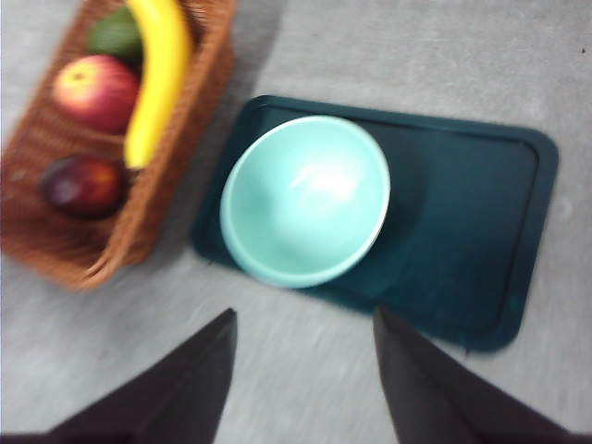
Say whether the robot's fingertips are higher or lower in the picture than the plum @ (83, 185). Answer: Lower
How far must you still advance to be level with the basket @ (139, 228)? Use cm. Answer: 20.6 centimetres
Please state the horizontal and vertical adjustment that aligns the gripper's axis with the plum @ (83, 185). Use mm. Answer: Left by 187 millimetres, down by 29 millimetres
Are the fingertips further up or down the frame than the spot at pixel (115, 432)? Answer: Up
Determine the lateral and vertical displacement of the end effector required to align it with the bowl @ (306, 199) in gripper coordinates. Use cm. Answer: Right by 0.2 centimetres, down by 3.5 centimetres
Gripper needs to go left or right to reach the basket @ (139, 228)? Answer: Left
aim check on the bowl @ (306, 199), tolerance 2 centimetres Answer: No
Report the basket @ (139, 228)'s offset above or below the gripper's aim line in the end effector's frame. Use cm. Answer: Down by 5.4 centimetres
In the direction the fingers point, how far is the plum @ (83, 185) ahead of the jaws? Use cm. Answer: 23.9 centimetres
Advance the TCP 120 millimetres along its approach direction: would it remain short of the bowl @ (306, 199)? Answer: Yes
